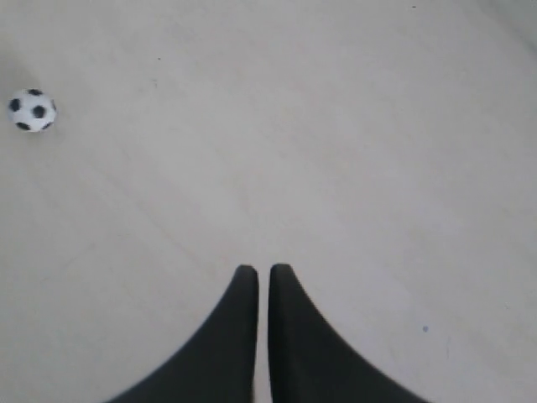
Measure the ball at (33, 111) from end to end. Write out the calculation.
Actual size: about 4.4 cm
Opposite edges: (15, 93), (48, 127)
Size in the image = sqrt((48 - 15)^2 + (127 - 93)^2) = 47 px
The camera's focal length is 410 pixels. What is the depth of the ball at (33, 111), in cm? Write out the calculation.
Distance = focal length * actual size / size in the image = 410 * 4.4 / 47 = 38.4 cm
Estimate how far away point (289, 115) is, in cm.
37.9
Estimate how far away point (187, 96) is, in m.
0.379
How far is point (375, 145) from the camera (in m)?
0.376
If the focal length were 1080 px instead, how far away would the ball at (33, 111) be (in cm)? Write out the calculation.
Distance = focal length * actual size / size in the image = 1080 * 4.4 / 47 = 101.1 cm
